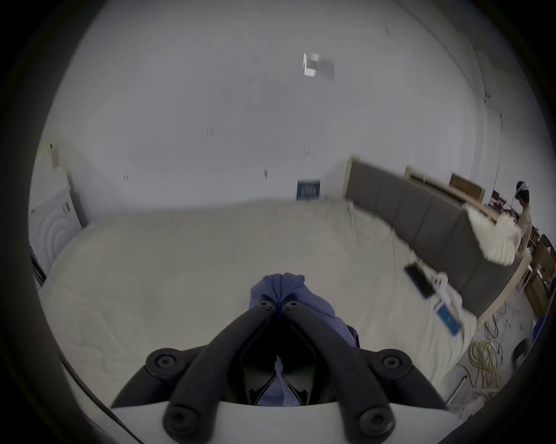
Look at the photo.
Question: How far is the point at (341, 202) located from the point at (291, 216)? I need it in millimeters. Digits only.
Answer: 390

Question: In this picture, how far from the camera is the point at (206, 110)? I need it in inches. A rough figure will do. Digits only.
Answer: 30

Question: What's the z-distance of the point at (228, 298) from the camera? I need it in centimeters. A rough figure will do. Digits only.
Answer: 42

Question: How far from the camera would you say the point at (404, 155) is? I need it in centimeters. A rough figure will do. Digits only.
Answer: 119

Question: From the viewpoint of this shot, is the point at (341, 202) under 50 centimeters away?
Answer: no

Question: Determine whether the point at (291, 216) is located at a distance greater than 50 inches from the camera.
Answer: no

